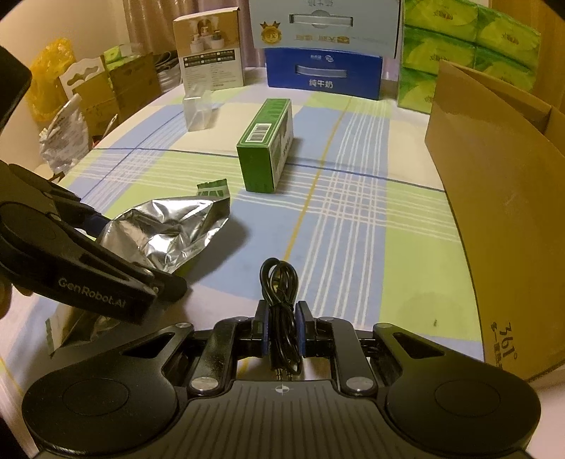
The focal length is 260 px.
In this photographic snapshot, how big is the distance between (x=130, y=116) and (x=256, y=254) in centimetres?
117.0

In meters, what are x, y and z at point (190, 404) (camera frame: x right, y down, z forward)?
(-0.020, 0.036, 0.049)

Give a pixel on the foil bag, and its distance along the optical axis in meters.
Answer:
(169, 233), 0.156 meters

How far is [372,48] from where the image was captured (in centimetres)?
34.7

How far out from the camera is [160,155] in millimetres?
324

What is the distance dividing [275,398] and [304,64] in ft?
1.713

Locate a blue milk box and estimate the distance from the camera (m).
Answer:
(321, 74), 0.418 m

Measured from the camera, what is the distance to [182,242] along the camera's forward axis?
158 mm

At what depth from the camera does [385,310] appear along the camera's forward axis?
168mm

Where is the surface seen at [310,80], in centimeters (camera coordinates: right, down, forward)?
(5.6, -31.4, 43.6)

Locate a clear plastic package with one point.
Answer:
(197,109)

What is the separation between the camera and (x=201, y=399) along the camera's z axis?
51 mm

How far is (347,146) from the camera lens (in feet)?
1.013

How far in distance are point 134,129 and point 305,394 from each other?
0.503m

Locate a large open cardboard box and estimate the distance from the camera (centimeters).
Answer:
[494,194], 14.5 centimeters

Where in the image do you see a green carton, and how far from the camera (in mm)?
(265, 151), 220 mm

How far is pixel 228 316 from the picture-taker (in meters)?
0.171

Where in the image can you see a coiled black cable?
[279,279]

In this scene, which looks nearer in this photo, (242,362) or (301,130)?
(242,362)

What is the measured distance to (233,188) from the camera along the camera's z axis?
0.264 meters

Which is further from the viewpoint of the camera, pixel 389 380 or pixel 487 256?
pixel 487 256

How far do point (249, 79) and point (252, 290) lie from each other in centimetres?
53.1

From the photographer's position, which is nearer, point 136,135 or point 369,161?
point 369,161
